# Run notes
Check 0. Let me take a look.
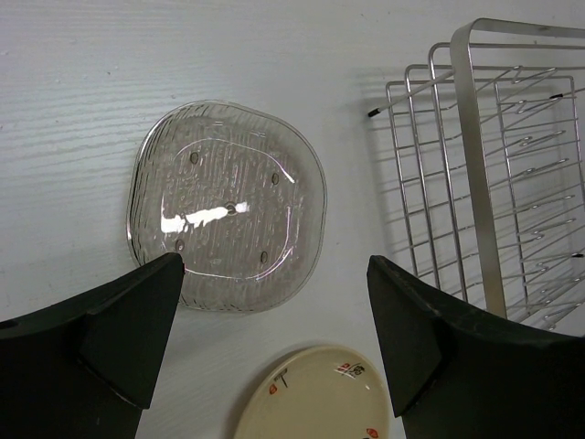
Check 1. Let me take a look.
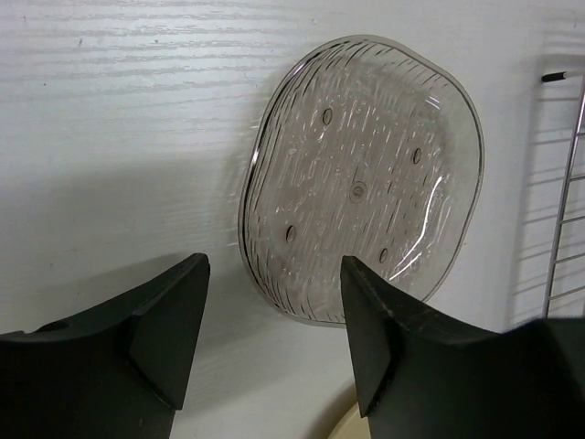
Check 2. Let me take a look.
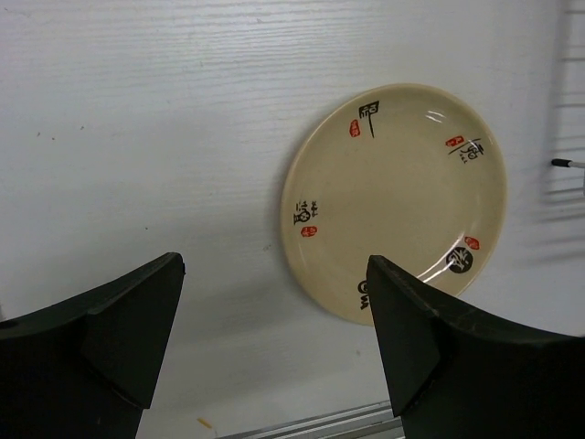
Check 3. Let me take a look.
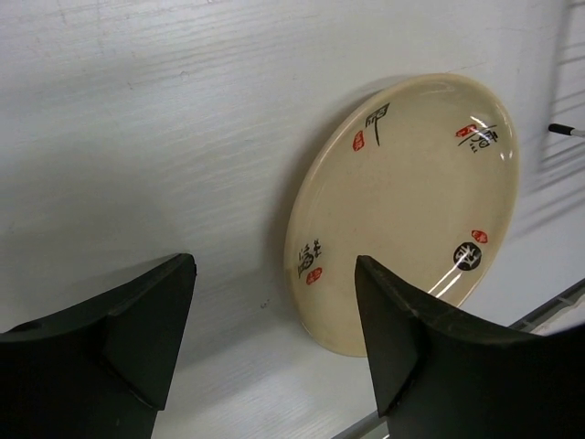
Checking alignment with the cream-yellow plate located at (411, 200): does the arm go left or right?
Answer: It's right for the cream-yellow plate located at (411, 200).
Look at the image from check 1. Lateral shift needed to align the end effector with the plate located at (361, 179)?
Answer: 4.7 cm right.
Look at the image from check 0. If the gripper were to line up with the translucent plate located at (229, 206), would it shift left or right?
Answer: Pretty sure it's left.
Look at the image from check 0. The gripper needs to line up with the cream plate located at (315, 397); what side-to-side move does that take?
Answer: About 3.1 cm right.
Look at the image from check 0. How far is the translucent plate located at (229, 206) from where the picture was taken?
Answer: Depth: 26.7 cm.
